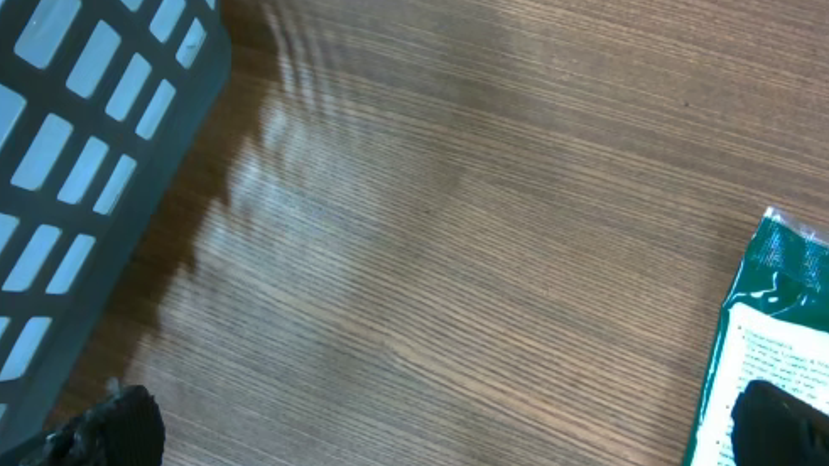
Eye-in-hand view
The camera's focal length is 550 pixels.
- How far are the gripper fingertips from the grey basket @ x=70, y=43 (cm)? Reply in plain English.
- 18 cm, roughly.
